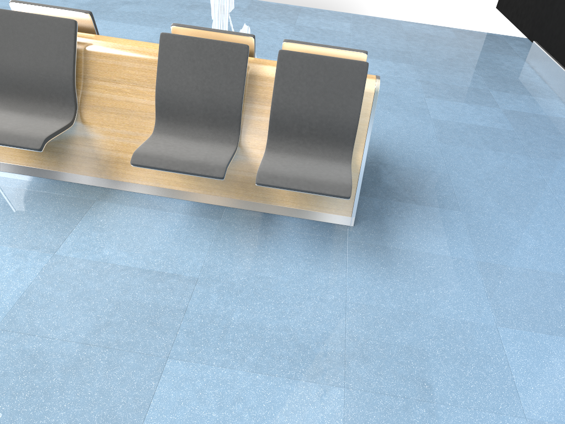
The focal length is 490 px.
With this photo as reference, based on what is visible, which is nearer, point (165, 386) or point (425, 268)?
point (165, 386)

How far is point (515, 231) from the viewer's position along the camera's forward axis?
10.0ft

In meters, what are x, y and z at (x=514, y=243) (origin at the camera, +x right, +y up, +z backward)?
(1.40, -0.19, -2.95)

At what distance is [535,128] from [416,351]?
3.13 m

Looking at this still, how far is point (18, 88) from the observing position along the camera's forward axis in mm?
2804

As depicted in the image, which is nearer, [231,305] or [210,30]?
[231,305]

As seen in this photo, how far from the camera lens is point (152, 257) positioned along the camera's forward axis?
2.51 m

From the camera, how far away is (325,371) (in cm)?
206

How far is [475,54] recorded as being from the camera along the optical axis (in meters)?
6.21

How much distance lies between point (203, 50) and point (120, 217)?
103 cm

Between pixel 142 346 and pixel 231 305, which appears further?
pixel 231 305

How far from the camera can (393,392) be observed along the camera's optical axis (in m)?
2.01

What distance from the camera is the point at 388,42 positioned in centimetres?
623

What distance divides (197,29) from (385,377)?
2105 millimetres

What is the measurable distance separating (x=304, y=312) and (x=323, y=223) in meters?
0.74

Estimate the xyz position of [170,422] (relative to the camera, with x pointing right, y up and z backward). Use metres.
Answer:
(-0.41, -0.77, -1.80)

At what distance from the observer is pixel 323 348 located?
2151 millimetres

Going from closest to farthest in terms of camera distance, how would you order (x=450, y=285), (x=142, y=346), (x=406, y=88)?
(x=142, y=346)
(x=450, y=285)
(x=406, y=88)

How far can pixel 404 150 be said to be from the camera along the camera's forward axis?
3.80m

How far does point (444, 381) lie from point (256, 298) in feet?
2.98

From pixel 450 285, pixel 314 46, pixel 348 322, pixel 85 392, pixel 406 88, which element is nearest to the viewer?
pixel 85 392

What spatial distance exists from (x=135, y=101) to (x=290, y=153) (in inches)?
37.3

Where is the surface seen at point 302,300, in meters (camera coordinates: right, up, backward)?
(0.10, -0.43, -2.38)
